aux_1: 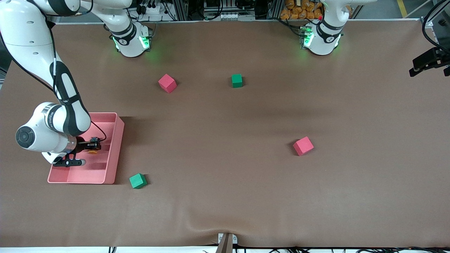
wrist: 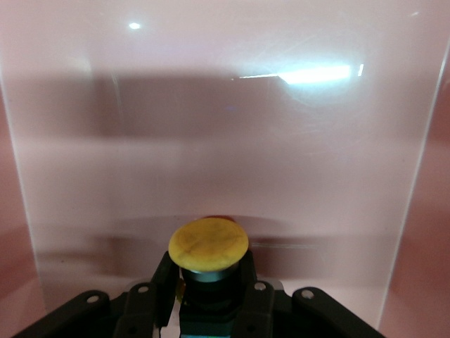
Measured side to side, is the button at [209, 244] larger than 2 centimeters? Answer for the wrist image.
Yes
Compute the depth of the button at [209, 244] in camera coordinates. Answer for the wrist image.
13.5 centimeters
